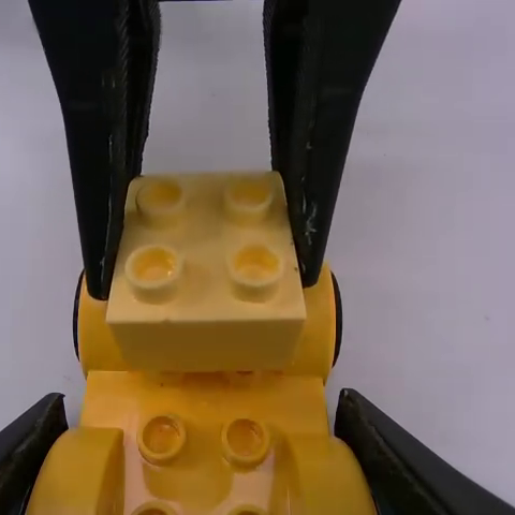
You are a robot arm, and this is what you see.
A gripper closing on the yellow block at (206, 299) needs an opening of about 0.03 metres.
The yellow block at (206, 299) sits 0.07 metres from the camera.
